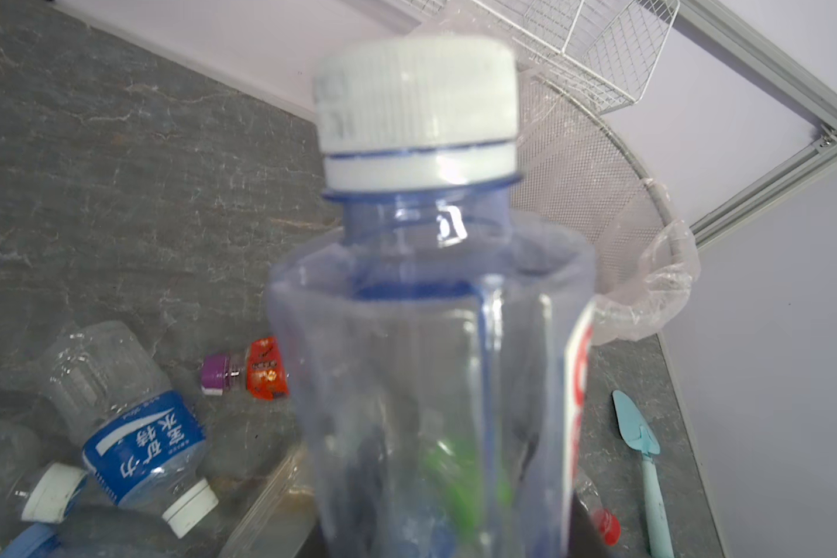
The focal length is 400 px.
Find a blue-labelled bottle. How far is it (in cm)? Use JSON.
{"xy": [134, 428], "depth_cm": 28.5}
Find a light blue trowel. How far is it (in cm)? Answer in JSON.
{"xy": [637, 433], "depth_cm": 56.5}
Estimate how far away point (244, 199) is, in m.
0.496
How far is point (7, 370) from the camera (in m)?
0.316
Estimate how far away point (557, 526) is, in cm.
6.3
